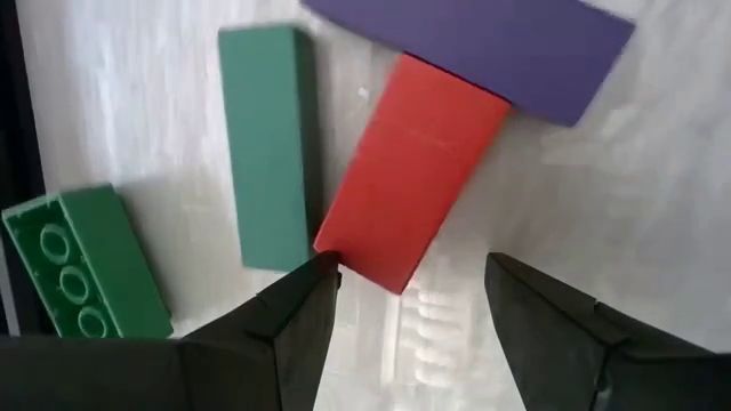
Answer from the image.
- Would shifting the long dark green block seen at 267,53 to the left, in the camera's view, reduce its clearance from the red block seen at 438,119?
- No
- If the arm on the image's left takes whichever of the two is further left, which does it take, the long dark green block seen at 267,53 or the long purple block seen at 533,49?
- The long dark green block
